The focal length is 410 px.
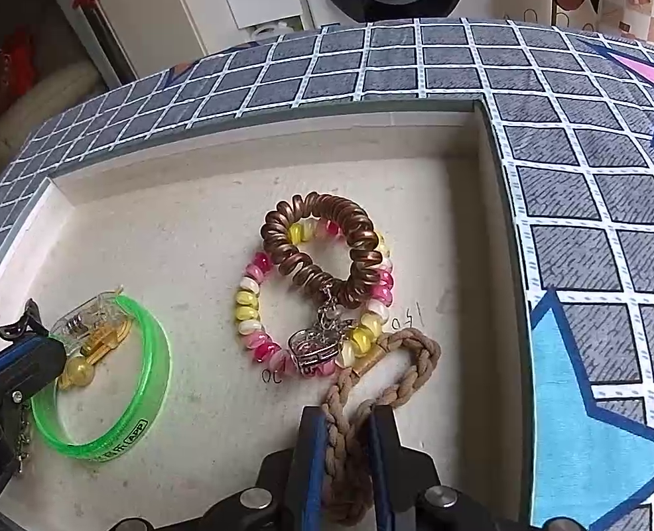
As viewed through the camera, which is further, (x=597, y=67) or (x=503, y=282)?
(x=597, y=67)

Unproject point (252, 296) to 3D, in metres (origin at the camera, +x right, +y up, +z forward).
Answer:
(-0.029, -0.012, 0.159)

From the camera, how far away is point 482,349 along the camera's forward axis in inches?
5.18

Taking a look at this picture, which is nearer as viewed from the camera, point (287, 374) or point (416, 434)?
point (416, 434)

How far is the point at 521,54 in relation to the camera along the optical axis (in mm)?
261

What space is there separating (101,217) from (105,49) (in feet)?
3.648

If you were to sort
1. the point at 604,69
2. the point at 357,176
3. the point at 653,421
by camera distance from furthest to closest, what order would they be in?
the point at 604,69, the point at 357,176, the point at 653,421

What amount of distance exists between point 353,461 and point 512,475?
4.8 cm

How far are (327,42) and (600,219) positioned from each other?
10.59 inches

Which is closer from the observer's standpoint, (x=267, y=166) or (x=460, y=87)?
(x=267, y=166)

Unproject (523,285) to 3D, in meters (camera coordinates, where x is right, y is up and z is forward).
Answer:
(0.056, -0.005, 0.108)

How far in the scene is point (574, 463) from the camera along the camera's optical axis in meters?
0.103

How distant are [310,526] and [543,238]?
14.6 cm

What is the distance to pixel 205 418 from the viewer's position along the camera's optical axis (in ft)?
0.459

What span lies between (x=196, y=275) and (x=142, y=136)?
0.190 m

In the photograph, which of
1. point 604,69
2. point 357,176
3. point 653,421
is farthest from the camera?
point 604,69

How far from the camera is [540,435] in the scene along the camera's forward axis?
112 millimetres

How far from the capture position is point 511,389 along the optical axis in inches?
4.07

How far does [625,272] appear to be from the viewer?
138mm

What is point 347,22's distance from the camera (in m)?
1.161

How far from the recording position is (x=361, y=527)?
0.106m

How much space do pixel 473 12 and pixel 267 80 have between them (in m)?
1.116

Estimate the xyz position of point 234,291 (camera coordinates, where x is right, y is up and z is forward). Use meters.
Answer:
(-0.040, -0.011, 0.173)
